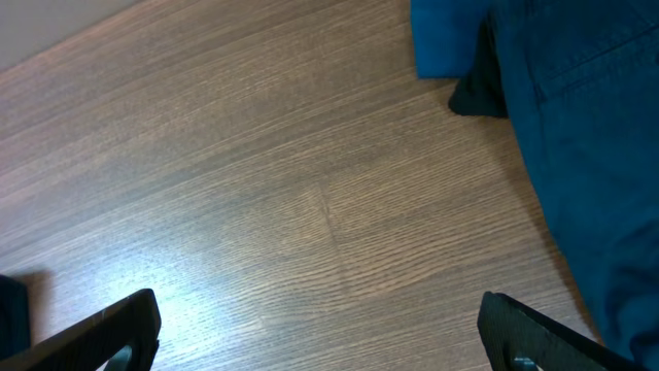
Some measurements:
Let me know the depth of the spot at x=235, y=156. 0.305 m, roughly.
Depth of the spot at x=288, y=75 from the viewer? About 0.314 m.
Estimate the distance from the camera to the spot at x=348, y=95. That's 0.296 m.
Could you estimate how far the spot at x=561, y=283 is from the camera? I'd say 0.229 m.
